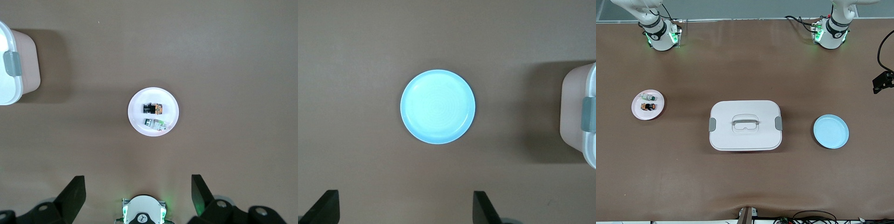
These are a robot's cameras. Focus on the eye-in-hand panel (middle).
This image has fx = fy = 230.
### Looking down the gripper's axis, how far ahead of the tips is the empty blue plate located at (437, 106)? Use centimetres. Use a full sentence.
Looking down the gripper's axis, the fingertips are behind the empty blue plate located at (437, 106) by 42.4 cm.

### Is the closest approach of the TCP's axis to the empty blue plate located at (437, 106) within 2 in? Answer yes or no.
No

